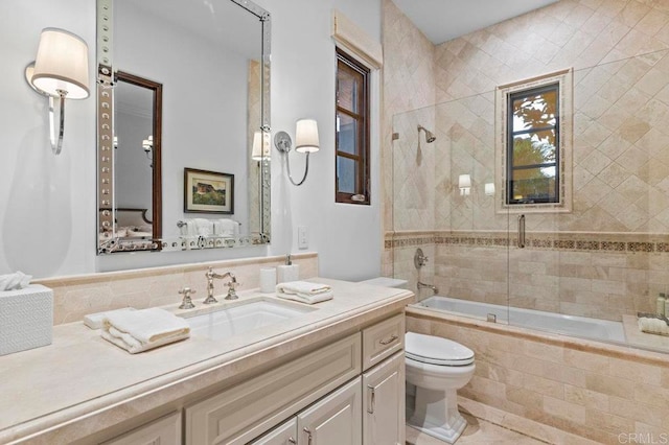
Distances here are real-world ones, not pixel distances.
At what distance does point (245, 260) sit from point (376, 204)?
136cm

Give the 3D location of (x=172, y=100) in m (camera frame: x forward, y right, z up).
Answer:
(1.39, -0.66, 0.50)

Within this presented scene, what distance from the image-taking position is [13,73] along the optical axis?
1017 millimetres

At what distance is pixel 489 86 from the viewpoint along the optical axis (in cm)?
325

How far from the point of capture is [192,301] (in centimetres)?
139

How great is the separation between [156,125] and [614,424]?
103 inches

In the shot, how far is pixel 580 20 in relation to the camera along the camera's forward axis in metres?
2.84

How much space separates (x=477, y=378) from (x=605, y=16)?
299cm

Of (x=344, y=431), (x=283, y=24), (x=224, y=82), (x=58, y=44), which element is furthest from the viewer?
(x=283, y=24)

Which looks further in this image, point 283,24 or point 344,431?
point 283,24

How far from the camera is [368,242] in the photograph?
2.59 meters

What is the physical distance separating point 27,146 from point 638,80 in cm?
362

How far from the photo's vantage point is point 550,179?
280 centimetres

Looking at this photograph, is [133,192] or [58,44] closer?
[58,44]

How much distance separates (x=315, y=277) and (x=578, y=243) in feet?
7.12

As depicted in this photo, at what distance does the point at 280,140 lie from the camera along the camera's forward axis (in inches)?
72.6

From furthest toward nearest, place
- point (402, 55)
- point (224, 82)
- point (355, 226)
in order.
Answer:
1. point (402, 55)
2. point (355, 226)
3. point (224, 82)

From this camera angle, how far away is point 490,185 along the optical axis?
297 centimetres

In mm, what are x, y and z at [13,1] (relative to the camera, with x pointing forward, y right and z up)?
(1020, -959, 660)

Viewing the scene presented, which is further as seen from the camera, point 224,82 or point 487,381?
point 487,381

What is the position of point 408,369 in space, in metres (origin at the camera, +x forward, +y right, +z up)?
(1.91, 0.41, -0.82)

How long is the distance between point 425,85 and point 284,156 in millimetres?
2177

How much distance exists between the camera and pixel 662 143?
2.44 m
